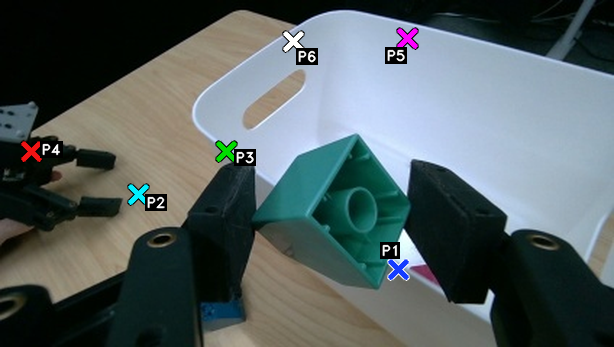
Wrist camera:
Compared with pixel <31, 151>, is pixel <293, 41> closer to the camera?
yes

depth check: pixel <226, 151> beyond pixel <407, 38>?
no

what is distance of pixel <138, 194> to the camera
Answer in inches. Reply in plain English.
Depth: 14.8 in.

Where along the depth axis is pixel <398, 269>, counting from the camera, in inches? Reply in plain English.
5.3 in from the camera.

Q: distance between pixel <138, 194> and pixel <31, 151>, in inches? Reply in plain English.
My estimate is 4.6 in.

